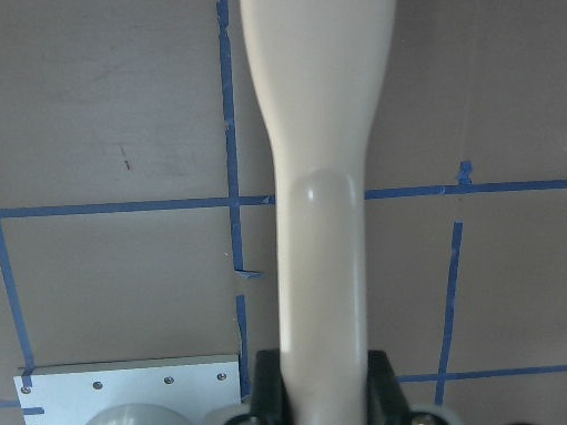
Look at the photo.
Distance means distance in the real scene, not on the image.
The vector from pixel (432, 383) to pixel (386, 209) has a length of 24.8 cm.
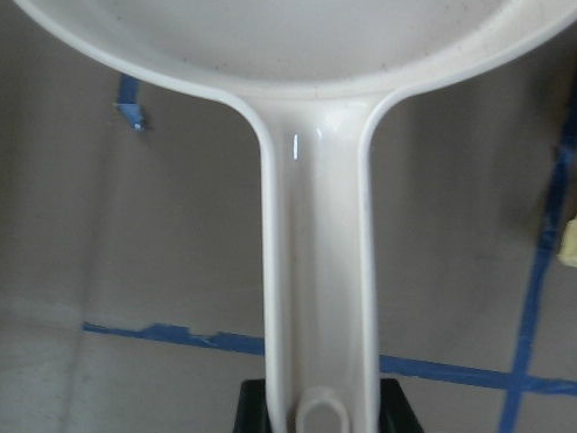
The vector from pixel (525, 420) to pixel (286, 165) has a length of 29.4 cm.
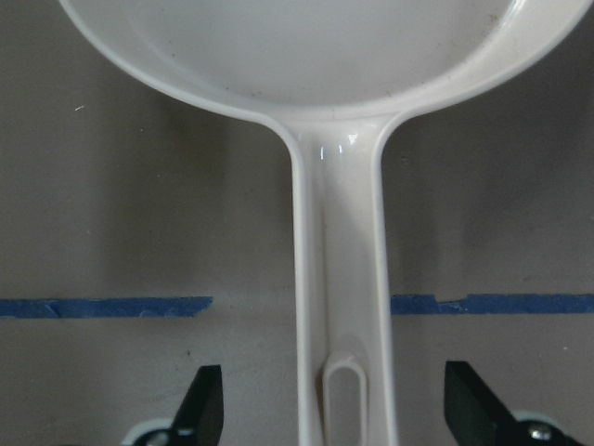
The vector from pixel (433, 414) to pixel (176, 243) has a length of 15.8 cm.
